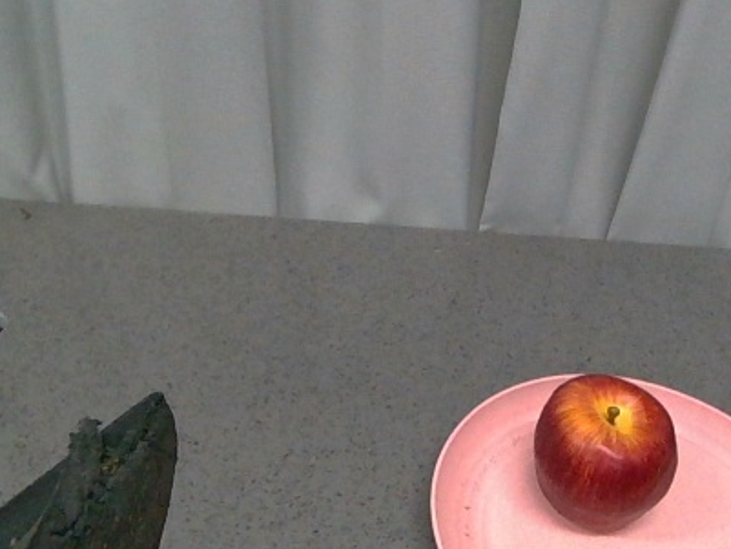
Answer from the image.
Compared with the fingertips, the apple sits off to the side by 9.7 cm right.
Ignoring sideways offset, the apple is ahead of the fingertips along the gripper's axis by 21.4 cm.
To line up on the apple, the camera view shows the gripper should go down.
